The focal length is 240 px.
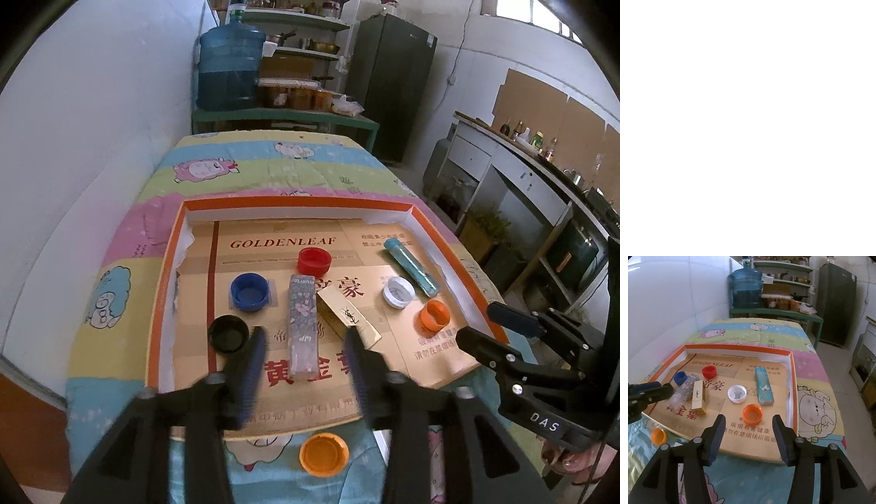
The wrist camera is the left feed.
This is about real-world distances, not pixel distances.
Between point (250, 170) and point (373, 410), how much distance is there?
39.1 centimetres

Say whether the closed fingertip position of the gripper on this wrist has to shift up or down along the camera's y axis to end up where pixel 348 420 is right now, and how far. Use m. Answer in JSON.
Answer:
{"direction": "down", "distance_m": 0.061}

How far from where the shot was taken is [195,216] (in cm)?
24.2

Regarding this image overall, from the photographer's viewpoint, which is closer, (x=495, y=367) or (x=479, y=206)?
(x=495, y=367)

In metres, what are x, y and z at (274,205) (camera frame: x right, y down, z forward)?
(-0.037, -0.074, 0.261)

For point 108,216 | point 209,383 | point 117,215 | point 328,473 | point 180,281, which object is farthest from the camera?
point 117,215

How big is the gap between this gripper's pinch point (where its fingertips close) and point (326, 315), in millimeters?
58

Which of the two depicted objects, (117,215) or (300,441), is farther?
(117,215)

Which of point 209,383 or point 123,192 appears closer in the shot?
point 209,383

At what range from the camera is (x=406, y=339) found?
19.0 cm

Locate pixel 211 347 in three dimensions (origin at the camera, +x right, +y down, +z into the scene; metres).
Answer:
(-0.069, 0.056, 0.157)

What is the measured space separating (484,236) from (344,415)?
131.4cm

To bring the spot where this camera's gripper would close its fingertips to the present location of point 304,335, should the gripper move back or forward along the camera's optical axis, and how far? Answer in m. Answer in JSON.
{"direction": "forward", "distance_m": 0.027}

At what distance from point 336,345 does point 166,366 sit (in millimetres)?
128

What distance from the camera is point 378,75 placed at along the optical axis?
1.372 metres

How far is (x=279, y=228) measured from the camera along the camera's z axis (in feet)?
0.865

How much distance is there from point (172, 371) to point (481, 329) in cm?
28.7

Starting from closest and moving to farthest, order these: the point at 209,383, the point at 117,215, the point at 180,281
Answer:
the point at 209,383 → the point at 180,281 → the point at 117,215

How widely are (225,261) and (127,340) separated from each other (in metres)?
0.116

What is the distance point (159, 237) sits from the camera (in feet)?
0.753

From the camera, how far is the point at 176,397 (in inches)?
2.63

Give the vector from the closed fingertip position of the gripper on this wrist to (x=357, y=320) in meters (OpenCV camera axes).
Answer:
(0.038, 0.002, 0.043)

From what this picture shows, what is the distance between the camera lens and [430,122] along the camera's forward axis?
1697 mm

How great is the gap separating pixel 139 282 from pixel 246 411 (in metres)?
0.184

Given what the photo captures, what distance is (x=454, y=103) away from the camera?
1394mm

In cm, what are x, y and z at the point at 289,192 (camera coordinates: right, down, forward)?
(-2.5, -11.0, 32.6)

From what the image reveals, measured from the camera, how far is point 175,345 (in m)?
0.152
